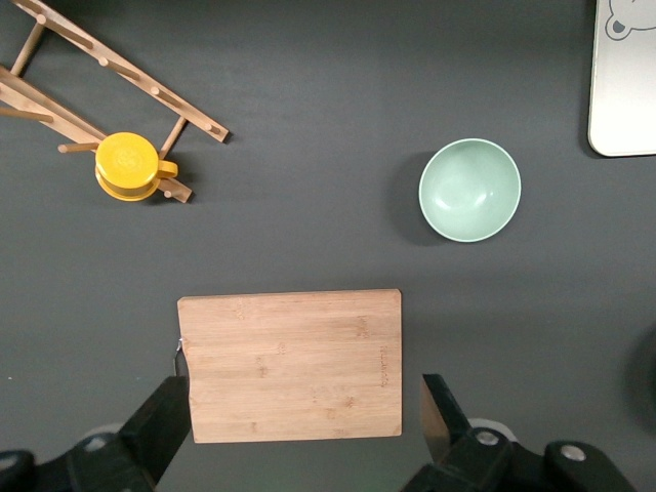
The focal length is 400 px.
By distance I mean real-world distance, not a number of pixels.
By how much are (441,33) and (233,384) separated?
1.935 feet

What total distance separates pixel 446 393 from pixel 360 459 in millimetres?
597

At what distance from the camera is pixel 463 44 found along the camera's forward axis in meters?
0.537

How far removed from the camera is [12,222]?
1.885ft

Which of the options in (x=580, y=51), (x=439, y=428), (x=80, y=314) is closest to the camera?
(x=439, y=428)

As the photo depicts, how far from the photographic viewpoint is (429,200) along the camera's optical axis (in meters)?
0.556

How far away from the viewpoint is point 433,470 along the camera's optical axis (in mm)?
86

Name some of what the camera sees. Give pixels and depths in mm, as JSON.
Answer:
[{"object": "cutting board", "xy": [290, 365], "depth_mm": 605}]

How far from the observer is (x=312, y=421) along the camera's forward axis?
624 millimetres

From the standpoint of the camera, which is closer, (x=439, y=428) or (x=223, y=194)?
(x=439, y=428)

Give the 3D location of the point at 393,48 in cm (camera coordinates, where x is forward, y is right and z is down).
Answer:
(53.8, 8.4, -27.5)

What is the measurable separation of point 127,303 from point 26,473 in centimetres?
55.5

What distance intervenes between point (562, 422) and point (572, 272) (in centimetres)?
25.2

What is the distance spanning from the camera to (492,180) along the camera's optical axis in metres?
0.546

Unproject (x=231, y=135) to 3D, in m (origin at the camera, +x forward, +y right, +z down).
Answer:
(0.556, -0.140, -0.161)

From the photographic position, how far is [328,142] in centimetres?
55.9

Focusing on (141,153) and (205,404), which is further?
(205,404)

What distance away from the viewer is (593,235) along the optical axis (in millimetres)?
586
